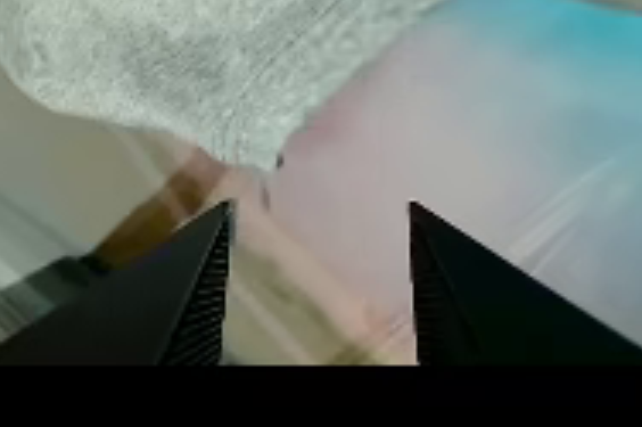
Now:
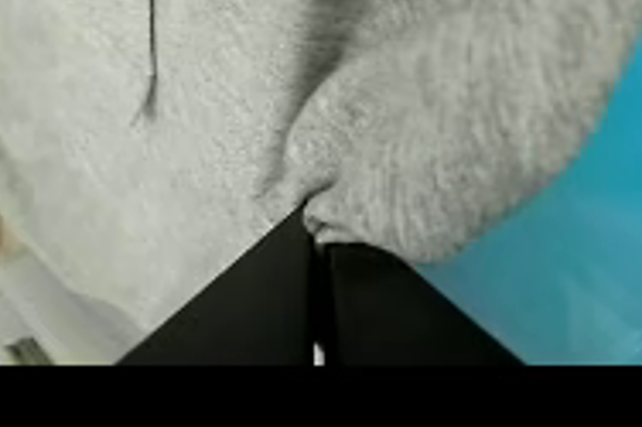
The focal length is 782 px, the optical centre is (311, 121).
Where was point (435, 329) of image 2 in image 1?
on the gripper
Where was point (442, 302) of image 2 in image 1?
on the gripper
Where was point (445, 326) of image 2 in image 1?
on the gripper
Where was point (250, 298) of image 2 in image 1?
on the gripper
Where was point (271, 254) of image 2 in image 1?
on the gripper
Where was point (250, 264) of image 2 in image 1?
on the gripper
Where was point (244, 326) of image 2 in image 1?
on the gripper
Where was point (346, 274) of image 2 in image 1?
on the gripper
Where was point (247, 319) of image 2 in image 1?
on the gripper
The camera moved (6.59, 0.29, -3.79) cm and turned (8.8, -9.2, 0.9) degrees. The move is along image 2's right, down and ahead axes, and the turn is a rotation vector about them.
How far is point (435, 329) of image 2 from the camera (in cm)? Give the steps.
In image 1: it moves with the camera, so can't triangulate
Estimated depth ≈ 13.0 cm
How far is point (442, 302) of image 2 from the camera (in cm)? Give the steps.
In image 1: it moves with the camera, so can't triangulate
Estimated depth ≈ 14.0 cm
